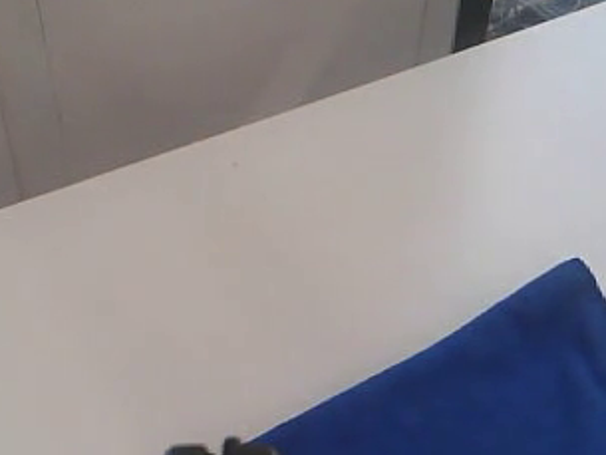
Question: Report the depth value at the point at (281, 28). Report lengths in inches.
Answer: It's roughly 35.1 inches from the lens.

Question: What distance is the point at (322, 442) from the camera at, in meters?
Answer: 0.531 meters, roughly.

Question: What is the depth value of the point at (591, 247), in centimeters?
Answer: Maybe 68.9 centimeters.

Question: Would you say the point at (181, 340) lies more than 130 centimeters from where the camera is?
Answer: No.

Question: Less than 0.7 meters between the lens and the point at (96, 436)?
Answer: Yes.

